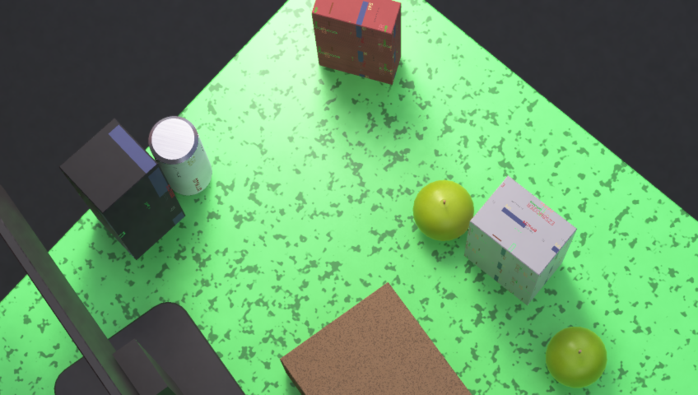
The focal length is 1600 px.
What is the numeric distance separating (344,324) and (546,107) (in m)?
0.36

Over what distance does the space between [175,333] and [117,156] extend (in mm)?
249

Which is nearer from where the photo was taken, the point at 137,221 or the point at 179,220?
the point at 137,221

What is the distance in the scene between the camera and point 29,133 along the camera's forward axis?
279.9cm

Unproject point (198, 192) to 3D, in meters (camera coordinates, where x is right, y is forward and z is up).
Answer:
(-0.169, 1.793, 0.006)

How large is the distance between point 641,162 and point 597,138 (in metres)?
0.09

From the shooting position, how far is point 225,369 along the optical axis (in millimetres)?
1739

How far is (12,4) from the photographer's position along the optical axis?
2.86 m

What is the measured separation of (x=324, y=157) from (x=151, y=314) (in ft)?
0.86

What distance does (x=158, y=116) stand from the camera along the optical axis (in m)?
2.80

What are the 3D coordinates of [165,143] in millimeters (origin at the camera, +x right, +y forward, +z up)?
(-193, 1677, 57)

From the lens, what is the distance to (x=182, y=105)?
2.80m

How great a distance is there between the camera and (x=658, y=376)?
1.73 meters

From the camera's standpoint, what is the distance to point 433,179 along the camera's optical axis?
5.893 feet

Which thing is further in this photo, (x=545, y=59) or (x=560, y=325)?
(x=545, y=59)

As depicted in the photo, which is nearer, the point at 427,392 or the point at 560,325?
the point at 427,392

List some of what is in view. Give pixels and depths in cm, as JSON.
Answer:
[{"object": "can", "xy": [180, 155], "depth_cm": 167.3}]

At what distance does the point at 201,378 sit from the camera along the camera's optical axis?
5.696 feet
